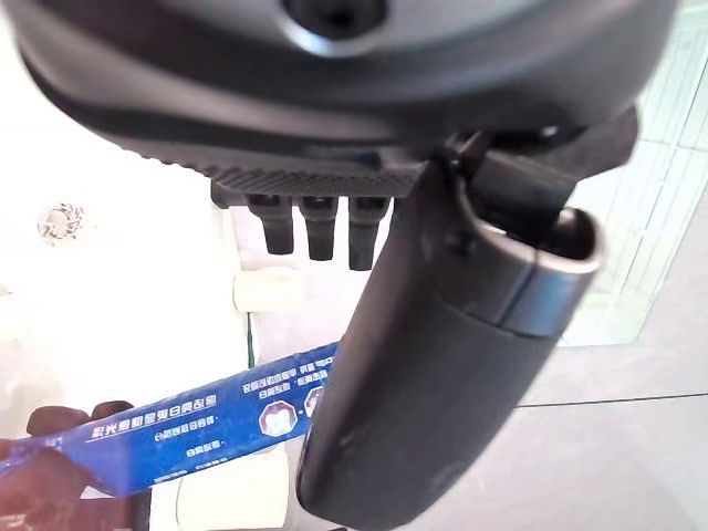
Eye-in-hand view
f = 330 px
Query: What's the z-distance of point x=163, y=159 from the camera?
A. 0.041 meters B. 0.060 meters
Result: B
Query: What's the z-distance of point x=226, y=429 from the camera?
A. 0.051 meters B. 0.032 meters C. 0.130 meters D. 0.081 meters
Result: C
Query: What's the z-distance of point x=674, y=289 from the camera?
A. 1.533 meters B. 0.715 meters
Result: B
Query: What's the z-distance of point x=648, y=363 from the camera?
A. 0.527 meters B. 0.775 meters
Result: B
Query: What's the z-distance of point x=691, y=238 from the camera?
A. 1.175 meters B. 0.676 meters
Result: B
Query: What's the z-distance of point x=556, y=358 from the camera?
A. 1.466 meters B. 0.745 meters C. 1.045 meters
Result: B
